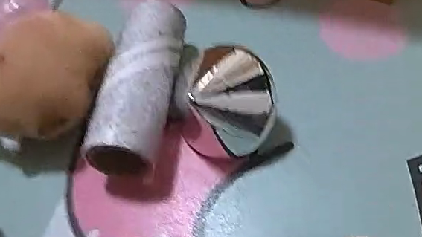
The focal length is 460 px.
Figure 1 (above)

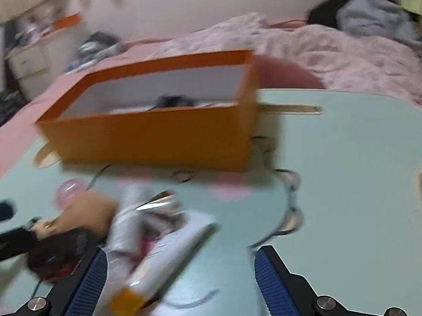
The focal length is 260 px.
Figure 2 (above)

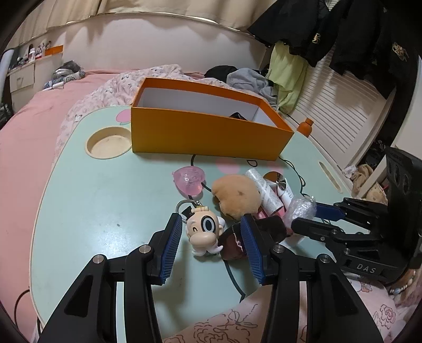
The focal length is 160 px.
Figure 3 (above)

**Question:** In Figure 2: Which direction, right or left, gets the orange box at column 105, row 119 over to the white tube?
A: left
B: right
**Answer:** B

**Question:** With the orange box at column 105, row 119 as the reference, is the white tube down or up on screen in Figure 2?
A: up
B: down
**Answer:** B

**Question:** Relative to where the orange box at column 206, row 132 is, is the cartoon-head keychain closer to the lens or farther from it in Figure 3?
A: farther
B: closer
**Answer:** B

